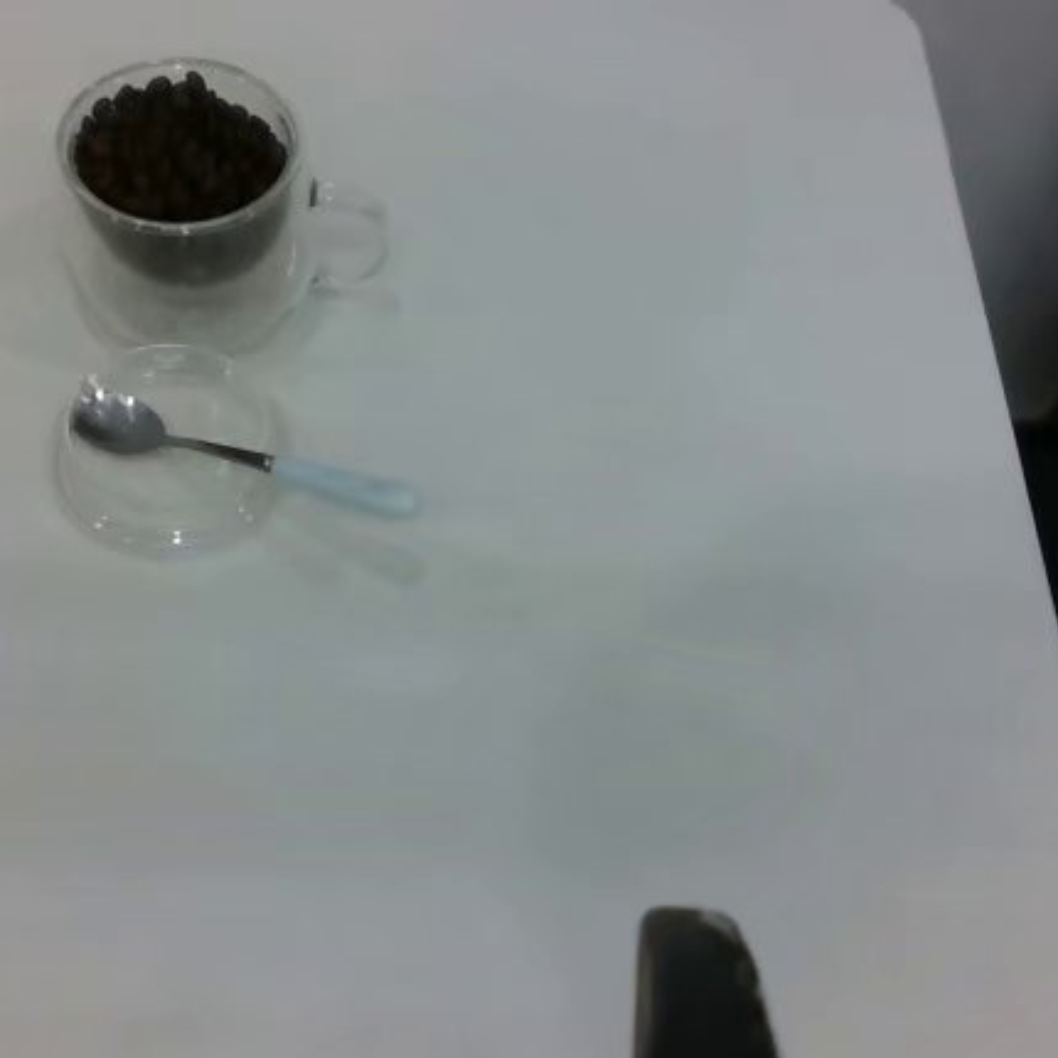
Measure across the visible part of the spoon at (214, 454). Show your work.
Real span ~ 13.2 cm
Endpoints: (75, 409), (405, 516)
Span in the image = sqrt((405 - 75)**2 + (516 - 409)**2) = 347 px
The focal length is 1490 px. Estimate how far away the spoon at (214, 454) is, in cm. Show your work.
Distance from the camera = focal length * real span / span in the image = 1490 * 13.2 / 347 = 56.7 cm
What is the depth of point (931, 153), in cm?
66.7
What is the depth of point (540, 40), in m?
0.69
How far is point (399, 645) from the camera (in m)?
0.53
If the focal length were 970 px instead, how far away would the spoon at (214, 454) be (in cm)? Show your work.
Distance from the camera = focal length * real span / span in the image = 970 * 13.2 / 347 = 36.9 cm
